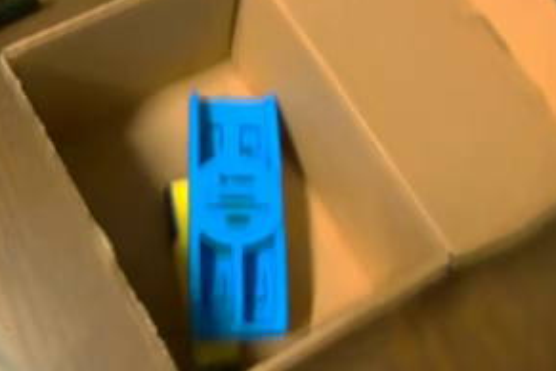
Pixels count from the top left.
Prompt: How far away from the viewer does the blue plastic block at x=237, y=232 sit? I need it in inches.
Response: Looks like 13.3 inches.

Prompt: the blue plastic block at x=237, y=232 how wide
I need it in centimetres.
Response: Around 5.2 centimetres, I'd say.

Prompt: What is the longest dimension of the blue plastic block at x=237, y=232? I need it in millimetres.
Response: Maybe 145 millimetres.

